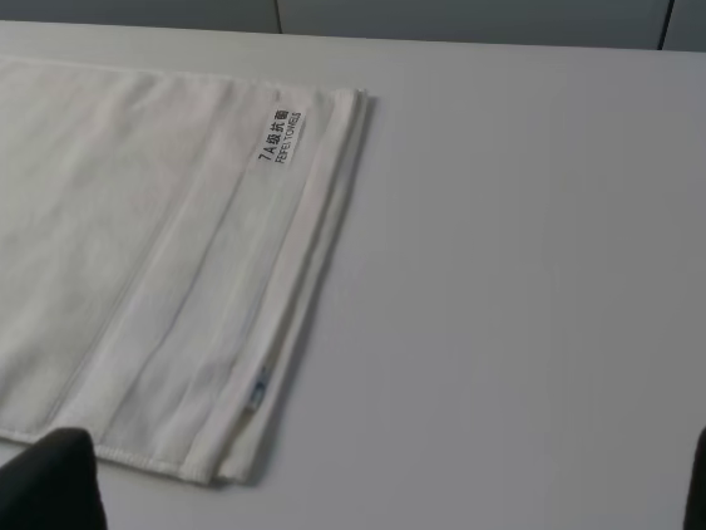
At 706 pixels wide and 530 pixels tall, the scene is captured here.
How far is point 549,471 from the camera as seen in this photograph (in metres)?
0.395

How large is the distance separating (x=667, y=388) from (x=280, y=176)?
0.287 meters

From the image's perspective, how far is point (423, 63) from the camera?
24.44 inches

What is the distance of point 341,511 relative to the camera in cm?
38.7

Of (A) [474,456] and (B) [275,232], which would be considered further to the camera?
(B) [275,232]

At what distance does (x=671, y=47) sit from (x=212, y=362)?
534mm

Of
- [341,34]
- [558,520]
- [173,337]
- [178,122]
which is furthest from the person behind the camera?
[341,34]

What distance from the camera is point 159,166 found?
556 millimetres

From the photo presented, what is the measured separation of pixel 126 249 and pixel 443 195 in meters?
0.215

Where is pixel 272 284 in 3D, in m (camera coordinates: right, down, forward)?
(-0.050, 0.012, 0.481)

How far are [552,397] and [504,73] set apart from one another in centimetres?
29.3

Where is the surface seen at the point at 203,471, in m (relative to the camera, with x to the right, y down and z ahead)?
(-0.077, 0.106, 0.400)

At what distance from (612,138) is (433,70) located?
6.00 inches

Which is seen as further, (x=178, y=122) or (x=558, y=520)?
(x=178, y=122)

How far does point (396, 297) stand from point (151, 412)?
0.157m

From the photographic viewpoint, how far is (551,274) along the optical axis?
18.76 inches

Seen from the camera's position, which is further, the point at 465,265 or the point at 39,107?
the point at 39,107

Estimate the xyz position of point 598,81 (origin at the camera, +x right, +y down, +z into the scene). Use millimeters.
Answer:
(192, -144, 596)

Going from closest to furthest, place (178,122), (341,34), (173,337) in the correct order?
1. (173,337)
2. (178,122)
3. (341,34)

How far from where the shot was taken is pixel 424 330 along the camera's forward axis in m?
0.454

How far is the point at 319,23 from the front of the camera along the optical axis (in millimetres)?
751

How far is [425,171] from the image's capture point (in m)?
0.540

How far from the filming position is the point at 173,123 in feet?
1.921
